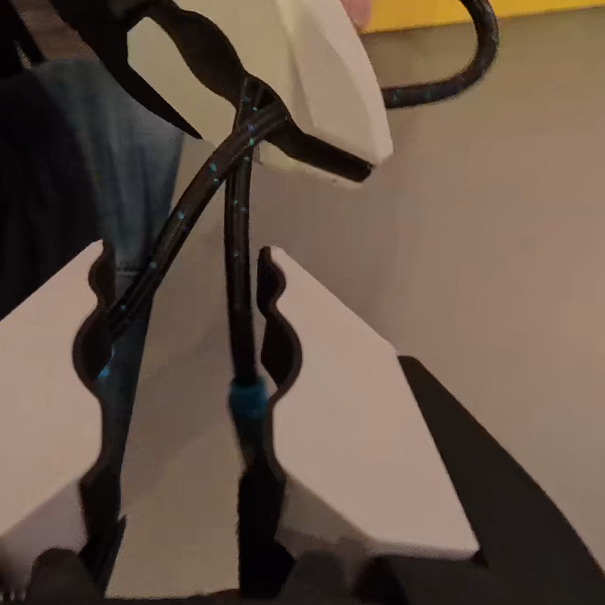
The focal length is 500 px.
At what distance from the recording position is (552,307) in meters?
0.333

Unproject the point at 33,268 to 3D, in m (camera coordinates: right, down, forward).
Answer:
(-0.190, -0.025, 0.313)

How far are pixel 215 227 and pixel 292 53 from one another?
23.7 cm

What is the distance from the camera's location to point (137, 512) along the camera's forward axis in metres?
0.285

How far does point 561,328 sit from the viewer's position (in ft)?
1.077

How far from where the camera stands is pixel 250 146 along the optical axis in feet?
0.425

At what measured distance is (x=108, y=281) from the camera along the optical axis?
0.383 feet

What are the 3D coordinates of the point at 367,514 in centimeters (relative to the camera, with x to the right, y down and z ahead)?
(0.7, 2.8, 7.0)

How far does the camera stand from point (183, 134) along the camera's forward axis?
41.7 cm

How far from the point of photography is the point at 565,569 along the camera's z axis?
0.229 feet

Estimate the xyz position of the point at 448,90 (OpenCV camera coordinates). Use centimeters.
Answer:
(4.0, -6.5, 16.5)

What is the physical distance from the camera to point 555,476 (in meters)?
0.301

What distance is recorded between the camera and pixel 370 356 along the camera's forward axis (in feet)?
0.322
